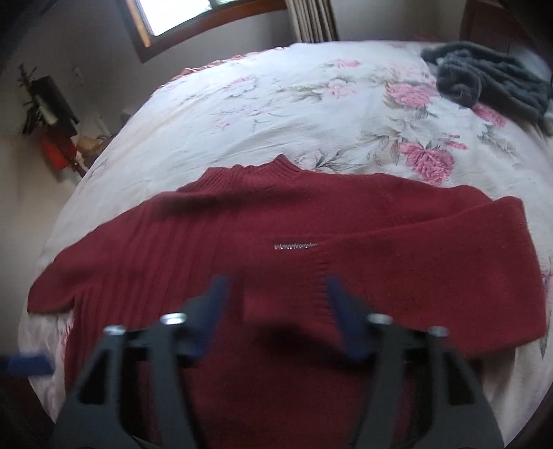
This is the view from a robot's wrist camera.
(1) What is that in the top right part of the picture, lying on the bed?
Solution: A crumpled dark grey cloth
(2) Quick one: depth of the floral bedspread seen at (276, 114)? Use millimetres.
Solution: approximately 404mm
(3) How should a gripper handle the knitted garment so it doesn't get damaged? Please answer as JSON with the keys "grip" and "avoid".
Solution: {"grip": "pinch a folded layer of the fabric gently and lift slowly", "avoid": "pulling hard or snagging the knit"}
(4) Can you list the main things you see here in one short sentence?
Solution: I can see a red sweater on a floral bedspread, a dark grey cloth, a window with a curtain, and the gripper's fingers.
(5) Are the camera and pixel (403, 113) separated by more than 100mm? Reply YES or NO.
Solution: YES
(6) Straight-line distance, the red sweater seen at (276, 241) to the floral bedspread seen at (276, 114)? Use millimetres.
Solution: approximately 324mm
